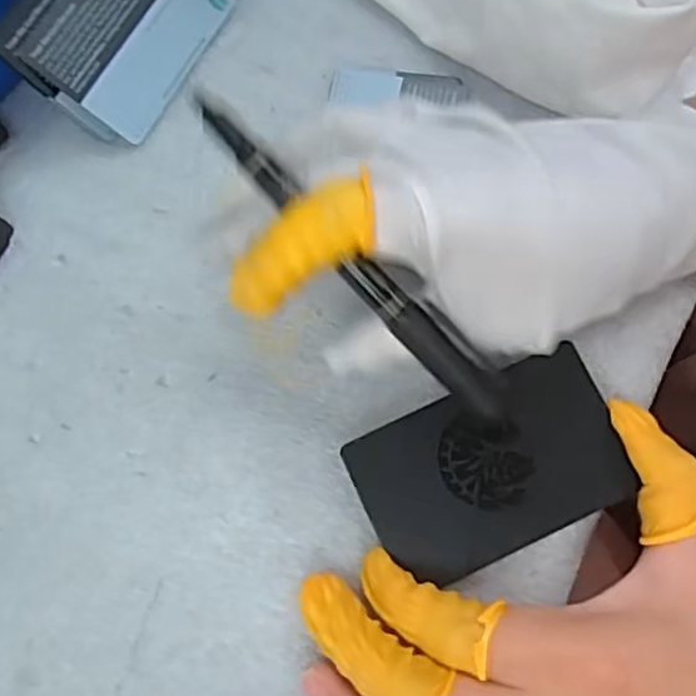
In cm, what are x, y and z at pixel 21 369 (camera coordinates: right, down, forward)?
(-11.8, 0.8, 27.0)

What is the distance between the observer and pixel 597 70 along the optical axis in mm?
269

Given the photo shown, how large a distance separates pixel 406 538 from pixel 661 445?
0.282ft

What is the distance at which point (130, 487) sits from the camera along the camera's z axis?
252 millimetres

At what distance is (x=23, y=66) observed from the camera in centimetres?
28.0

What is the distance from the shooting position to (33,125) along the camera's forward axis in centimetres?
30.8

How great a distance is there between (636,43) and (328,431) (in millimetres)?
178

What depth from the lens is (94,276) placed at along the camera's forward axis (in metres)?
0.283

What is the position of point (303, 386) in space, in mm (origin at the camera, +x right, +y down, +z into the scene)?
(-16, 14, 263)

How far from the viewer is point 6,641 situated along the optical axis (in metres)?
0.235

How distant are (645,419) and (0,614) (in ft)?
0.706

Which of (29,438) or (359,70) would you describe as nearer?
(29,438)

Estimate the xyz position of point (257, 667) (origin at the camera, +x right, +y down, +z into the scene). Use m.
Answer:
(-0.028, 0.100, 0.230)

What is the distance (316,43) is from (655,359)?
7.60 inches

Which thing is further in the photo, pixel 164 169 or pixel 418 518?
pixel 164 169

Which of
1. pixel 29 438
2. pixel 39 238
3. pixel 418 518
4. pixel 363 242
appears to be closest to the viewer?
pixel 363 242

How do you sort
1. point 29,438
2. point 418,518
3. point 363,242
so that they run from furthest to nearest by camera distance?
1. point 29,438
2. point 418,518
3. point 363,242

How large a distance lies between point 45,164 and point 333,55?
0.128m

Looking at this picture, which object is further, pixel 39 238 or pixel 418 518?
pixel 39 238

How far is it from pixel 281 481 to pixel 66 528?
0.238 feet

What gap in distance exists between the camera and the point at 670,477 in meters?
0.223

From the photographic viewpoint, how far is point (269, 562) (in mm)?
241

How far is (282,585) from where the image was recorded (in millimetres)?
238
